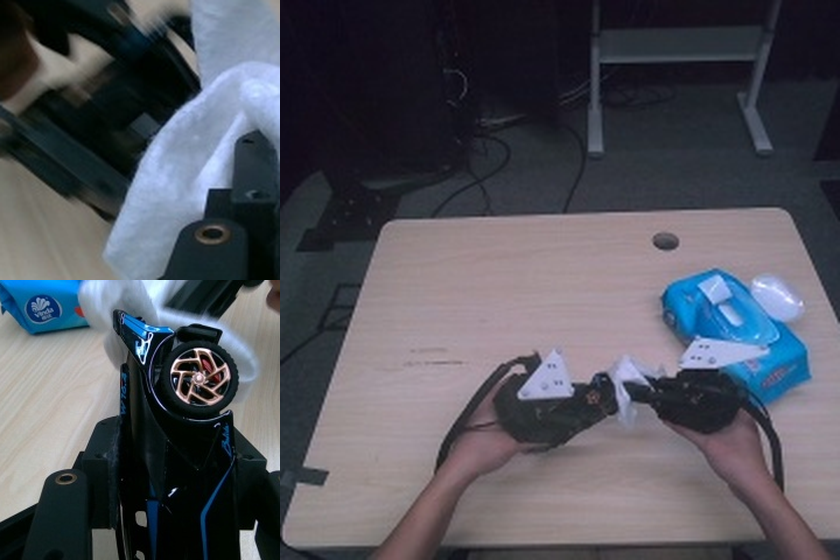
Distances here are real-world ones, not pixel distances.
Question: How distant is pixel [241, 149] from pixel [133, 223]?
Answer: 2.8 centimetres

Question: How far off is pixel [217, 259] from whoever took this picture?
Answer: 6.0 centimetres

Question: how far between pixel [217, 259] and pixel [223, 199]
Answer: 2.0 centimetres

